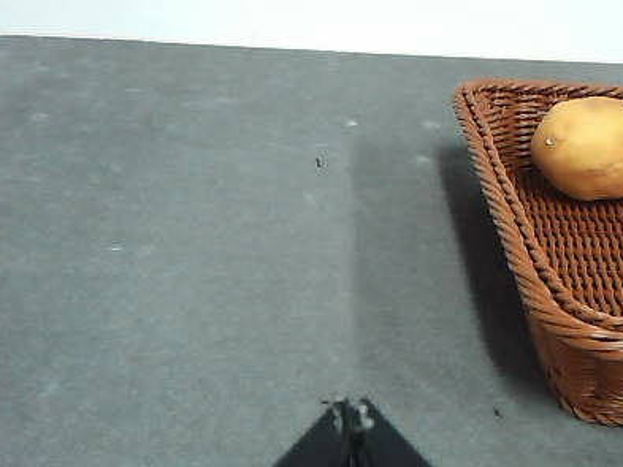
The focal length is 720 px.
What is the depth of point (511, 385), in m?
0.317
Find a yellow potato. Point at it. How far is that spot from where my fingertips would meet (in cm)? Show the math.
Where the fingertips would meet: at (358, 450), depth ≈ 12.3 cm
Yellow potato: at (596, 146), depth ≈ 41.2 cm
Forward = object depth - fingertip depth = 41.2 - 12.3 = 28.9 cm
Right of the fingertips ≈ 13.8 cm
Down from the fingertips ≈ -10.5 cm
Total distance = sqrt(forward^2 + right^2 + down^2) = sqrt(28.9^2 + 13.8^2 + (-10.5)^2) = 33.7 cm
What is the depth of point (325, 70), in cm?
67.5
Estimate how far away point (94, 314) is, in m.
0.339
